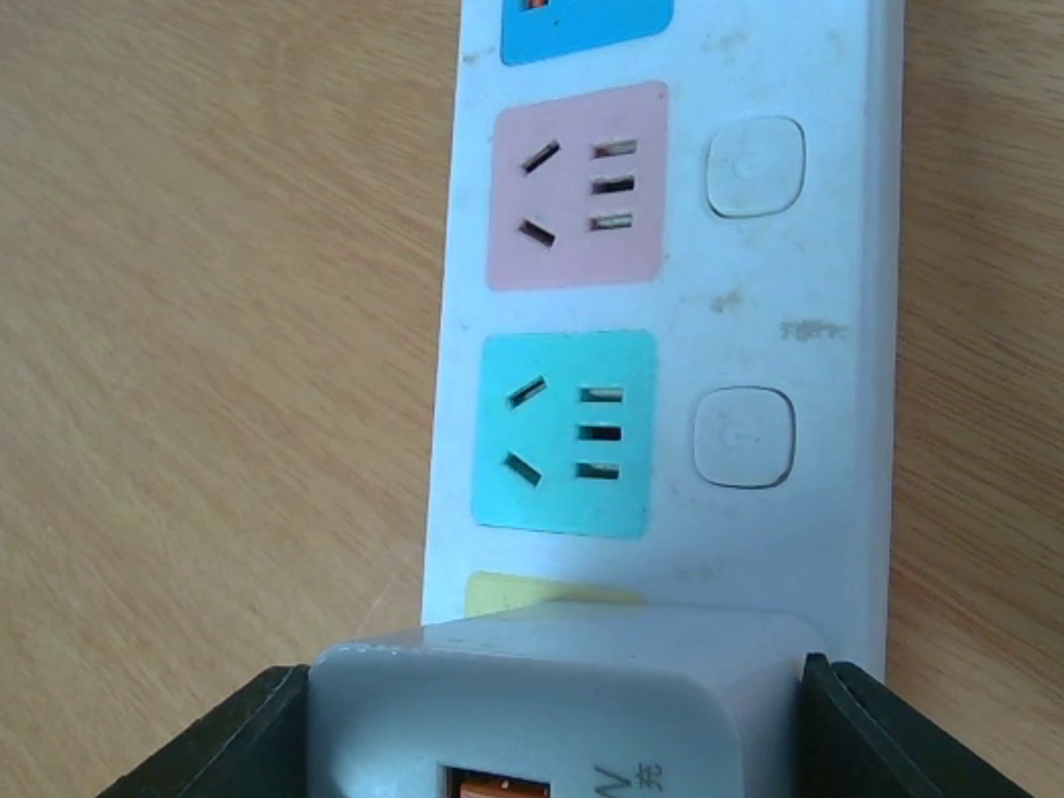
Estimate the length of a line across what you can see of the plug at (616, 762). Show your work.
Real span ~ 5.1 cm
Edges: (309, 762), (794, 762)
Span in the image = 794 - 309 = 485 px
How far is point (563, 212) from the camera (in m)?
0.140
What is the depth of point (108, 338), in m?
0.249
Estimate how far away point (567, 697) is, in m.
0.075
